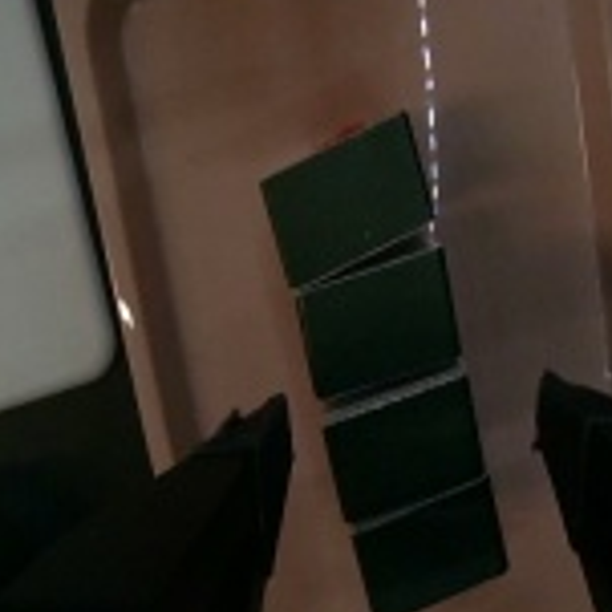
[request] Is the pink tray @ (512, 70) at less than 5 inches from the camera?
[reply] nope
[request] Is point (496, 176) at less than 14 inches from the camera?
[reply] yep
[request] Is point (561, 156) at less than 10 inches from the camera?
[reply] yep
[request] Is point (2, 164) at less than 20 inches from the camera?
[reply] yep
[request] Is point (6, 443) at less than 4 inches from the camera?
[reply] nope
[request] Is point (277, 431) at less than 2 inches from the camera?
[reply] nope
